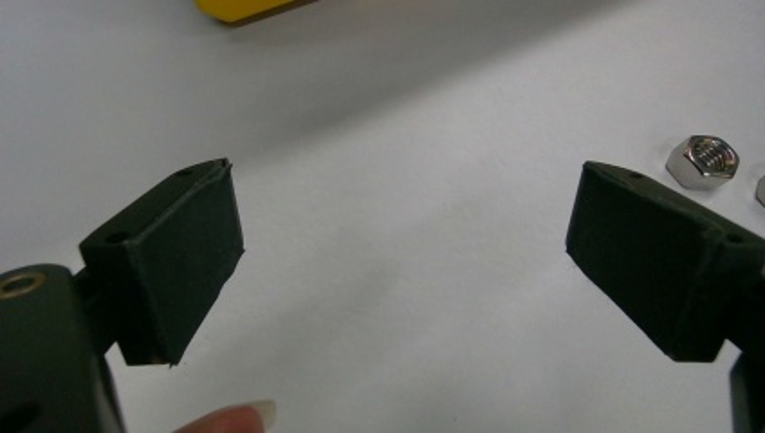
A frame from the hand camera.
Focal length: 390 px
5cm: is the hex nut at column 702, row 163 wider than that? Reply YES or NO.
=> NO
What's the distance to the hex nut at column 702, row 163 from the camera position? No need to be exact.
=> 0.16m
